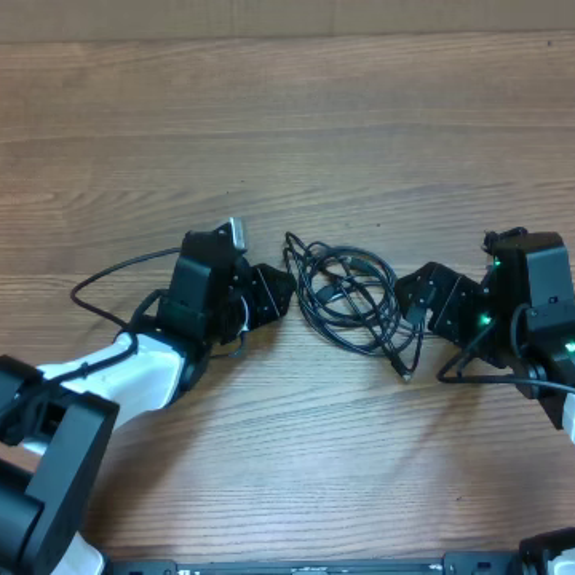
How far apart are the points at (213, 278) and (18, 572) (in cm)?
33.6
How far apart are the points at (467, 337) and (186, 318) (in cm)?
28.0
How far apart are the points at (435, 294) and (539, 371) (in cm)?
18.1
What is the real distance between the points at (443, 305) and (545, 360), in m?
0.162
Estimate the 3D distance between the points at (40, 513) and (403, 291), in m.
0.481
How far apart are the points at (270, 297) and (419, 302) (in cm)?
16.2
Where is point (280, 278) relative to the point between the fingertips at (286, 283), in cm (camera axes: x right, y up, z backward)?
-0.9, 0.6, 3.4
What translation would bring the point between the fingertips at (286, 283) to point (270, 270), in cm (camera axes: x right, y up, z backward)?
-2.0, 1.5, 5.8
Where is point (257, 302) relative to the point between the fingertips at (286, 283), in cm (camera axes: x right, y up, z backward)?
-3.5, -2.2, 9.4
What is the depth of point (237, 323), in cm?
79.0
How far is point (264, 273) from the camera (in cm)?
80.3
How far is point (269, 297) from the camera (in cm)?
80.2
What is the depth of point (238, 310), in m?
0.790
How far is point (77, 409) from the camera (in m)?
0.468
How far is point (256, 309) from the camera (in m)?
0.814
